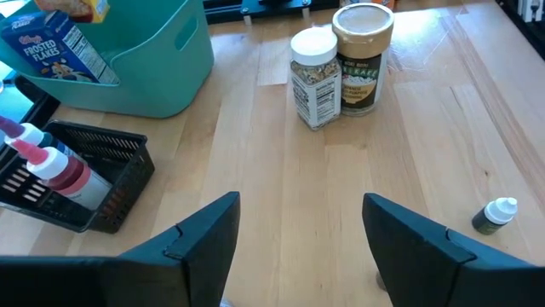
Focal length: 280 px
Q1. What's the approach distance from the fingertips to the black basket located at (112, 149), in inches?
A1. The remaining forward travel before the fingers are even with the black basket located at (112, 149) is 8.9 inches.

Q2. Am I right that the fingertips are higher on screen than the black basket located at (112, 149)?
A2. No.

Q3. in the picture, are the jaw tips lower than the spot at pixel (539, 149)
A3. Yes.

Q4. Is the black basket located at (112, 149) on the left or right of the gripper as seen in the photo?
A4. Relative to my fingers, the black basket located at (112, 149) is on my left.

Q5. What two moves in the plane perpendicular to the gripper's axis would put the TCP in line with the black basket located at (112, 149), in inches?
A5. To center the black basket located at (112, 149) on the tool axis, the gripper moves 8.4 inches to the left and 2.1 inches down.

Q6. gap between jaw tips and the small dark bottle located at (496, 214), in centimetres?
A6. Right now, the small dark bottle located at (496, 214) is 20.3 centimetres from the gripper tips.

